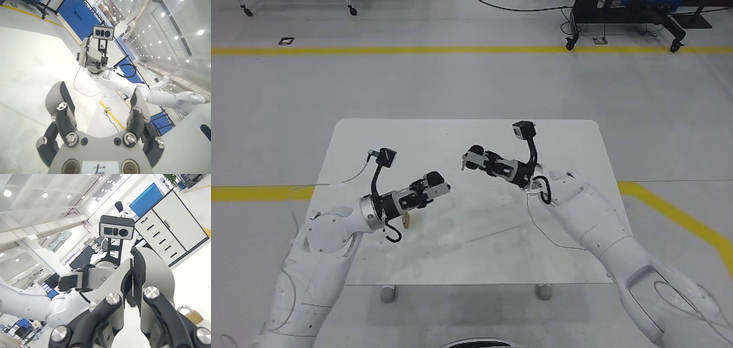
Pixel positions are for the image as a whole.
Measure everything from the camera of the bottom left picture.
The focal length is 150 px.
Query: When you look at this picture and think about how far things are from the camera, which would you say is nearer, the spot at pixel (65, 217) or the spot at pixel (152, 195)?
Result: spot at pixel (152, 195)
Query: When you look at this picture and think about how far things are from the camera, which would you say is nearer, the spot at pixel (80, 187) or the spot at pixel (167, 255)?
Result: spot at pixel (167, 255)
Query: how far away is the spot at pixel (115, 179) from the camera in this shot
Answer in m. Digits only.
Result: 5.85
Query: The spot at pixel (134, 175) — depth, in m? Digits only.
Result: 5.63
